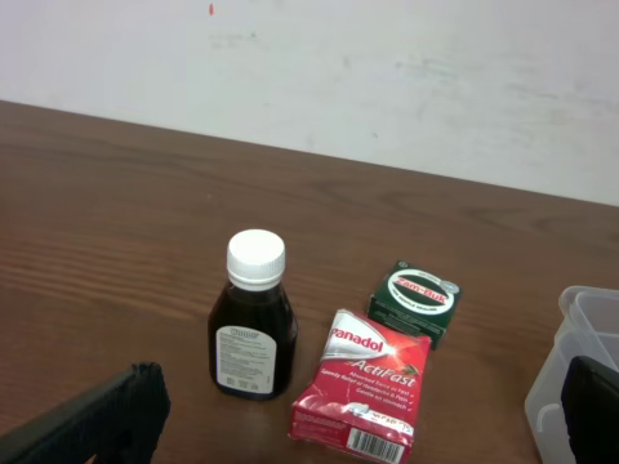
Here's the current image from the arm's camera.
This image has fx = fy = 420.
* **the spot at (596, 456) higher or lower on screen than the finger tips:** lower
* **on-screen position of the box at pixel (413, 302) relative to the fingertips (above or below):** above
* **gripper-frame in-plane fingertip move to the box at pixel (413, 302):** right: 4.6 cm and down: 12.3 cm
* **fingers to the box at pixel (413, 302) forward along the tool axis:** 20.3 cm
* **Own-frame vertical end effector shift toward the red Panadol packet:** down
